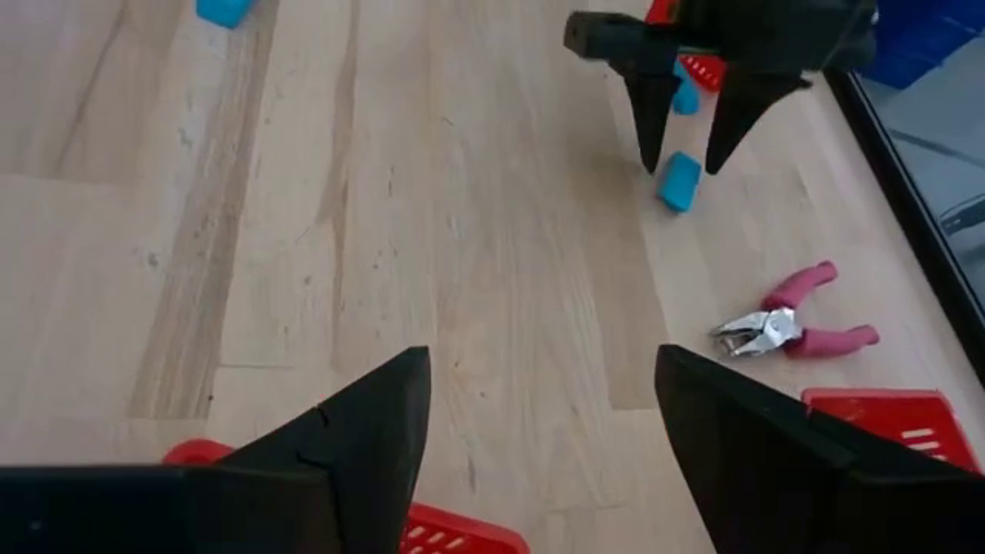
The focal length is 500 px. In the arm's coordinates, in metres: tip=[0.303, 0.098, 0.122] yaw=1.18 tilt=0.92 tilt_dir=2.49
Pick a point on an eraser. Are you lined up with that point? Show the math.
Eraser: pixel (679, 180)
Going straight down, the gripper lands at: (424, 460)
Gap right in the image: about 0.164 m
Gap up in the image: about 0.192 m
Image right, in the arm's axes = (cos(yaw), sin(yaw)) = (cos(1.18), sin(1.18)) = (0.381, 0.925)
Image up, in the arm's axes = (-sin(yaw), cos(yaw)) = (-0.925, 0.381)
Move = gap right * image right + gap up * image up = 0.164 * (0.381, 0.925) + 0.192 * (-0.925, 0.381) = (-0.115, 0.225) m
Goal = tip + move = (0.303, 0.098) + (-0.115, 0.225) = (0.188, 0.323) m
Distance to move = sqrt((-0.115)^2 + 0.225^2) = 0.253 m
Lined up (within 0.02 m)? 0.253 >= 0.02, so no
